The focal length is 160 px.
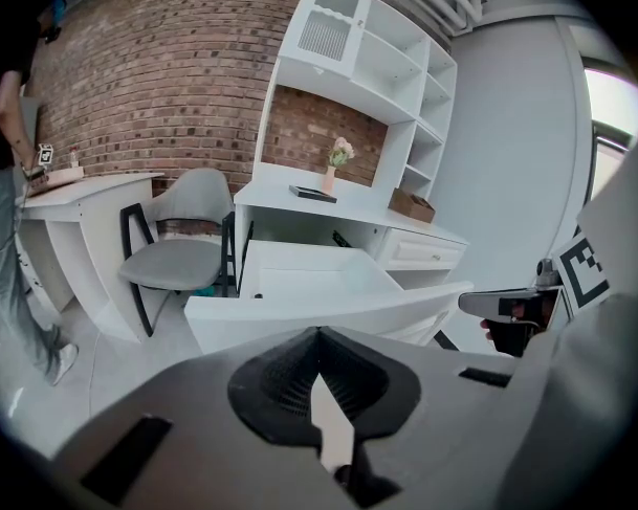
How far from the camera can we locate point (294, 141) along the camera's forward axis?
77.5 cm

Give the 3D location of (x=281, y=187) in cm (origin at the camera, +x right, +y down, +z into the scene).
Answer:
(-12.9, -23.0, 50.8)

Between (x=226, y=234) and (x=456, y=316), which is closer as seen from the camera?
(x=226, y=234)

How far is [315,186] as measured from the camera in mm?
869

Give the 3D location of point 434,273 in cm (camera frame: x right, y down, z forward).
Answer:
(63.7, 10.8, 77.1)

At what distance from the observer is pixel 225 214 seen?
683mm

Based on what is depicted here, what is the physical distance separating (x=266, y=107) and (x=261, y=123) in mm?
65

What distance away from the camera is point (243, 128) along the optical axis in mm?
657

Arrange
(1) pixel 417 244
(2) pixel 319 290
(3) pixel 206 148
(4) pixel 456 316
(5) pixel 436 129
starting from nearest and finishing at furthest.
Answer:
(2) pixel 319 290 < (1) pixel 417 244 < (3) pixel 206 148 < (5) pixel 436 129 < (4) pixel 456 316

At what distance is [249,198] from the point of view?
28.1cm

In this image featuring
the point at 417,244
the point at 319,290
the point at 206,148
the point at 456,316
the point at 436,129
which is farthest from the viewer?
the point at 456,316

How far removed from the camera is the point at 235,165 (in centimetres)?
74.7

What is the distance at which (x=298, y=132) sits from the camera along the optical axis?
75.1cm

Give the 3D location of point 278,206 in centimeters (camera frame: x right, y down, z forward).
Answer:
(-8.0, -9.5, 29.9)

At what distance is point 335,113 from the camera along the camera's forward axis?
0.741 metres

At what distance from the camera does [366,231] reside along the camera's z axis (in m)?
0.518

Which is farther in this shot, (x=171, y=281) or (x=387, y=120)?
(x=387, y=120)

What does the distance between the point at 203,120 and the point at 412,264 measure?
121.1cm

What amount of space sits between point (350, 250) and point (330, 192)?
0.498 m

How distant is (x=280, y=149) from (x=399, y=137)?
0.679 metres

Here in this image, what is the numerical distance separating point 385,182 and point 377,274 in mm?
697

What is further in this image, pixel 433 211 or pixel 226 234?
pixel 433 211

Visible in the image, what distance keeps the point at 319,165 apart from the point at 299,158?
13.0 cm
